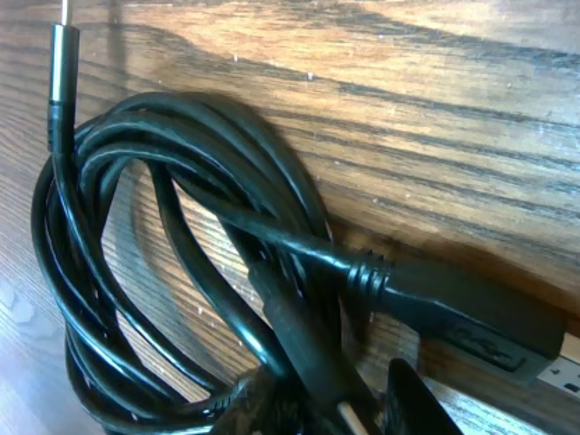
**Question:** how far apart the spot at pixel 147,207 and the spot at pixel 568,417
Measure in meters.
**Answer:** 0.137 m

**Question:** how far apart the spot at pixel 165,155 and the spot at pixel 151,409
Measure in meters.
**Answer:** 0.076 m

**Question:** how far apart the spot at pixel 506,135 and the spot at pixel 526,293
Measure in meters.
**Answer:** 0.028 m

